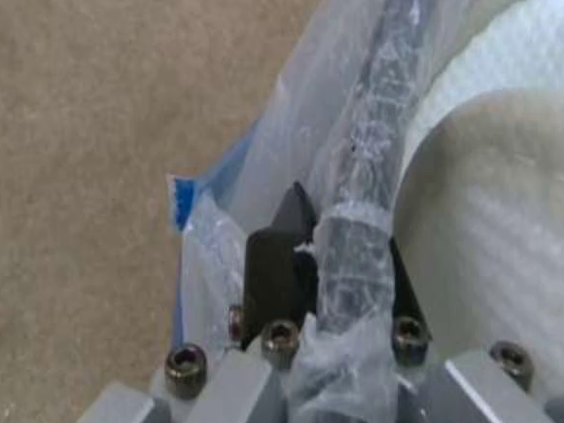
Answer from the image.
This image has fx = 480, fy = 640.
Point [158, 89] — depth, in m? That's 0.400m.
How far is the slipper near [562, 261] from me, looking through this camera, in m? Around 0.130m.
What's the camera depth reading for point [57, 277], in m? 0.335m, roughly.
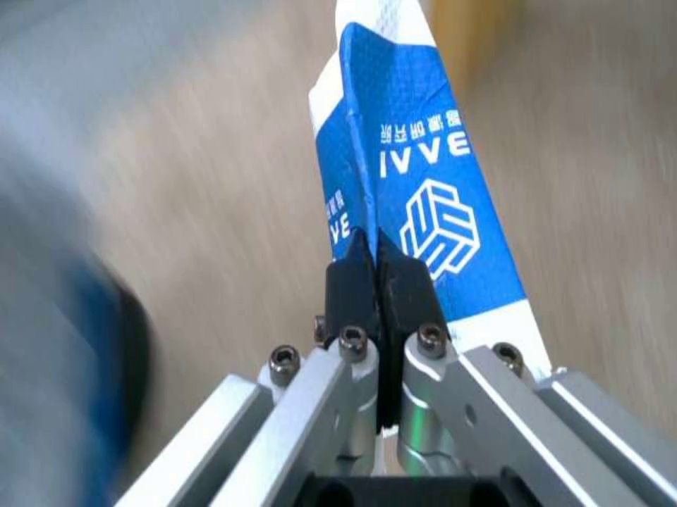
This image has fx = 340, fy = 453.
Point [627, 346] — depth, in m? That's 0.360m.
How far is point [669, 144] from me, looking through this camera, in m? Around 0.492m.
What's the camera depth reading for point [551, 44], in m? 0.660m, roughly.
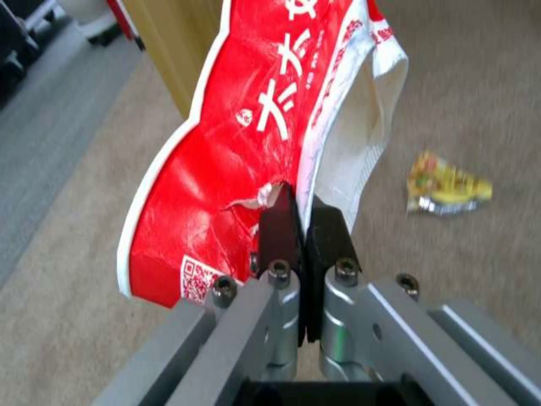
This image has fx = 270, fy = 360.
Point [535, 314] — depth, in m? That's 0.303m.
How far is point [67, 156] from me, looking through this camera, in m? Around 0.956m.
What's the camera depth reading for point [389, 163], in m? 0.470m, roughly.
